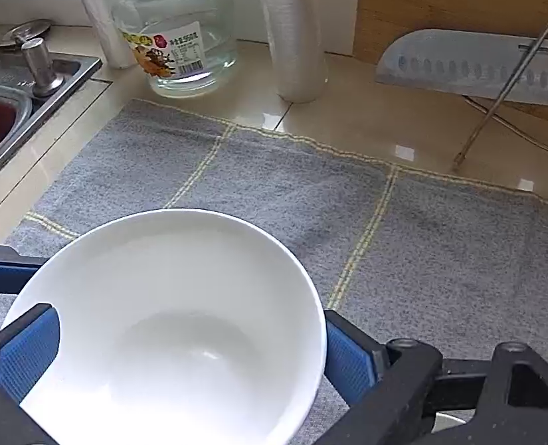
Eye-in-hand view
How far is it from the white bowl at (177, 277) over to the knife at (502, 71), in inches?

~10.7 in.

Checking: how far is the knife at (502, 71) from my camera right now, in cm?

~30.9 cm.

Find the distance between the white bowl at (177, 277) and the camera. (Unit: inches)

~6.4 in.

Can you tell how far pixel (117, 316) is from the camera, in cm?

~15.8 cm.

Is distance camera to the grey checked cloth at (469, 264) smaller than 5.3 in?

Nope.

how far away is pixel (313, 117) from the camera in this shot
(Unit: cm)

~42.1 cm.

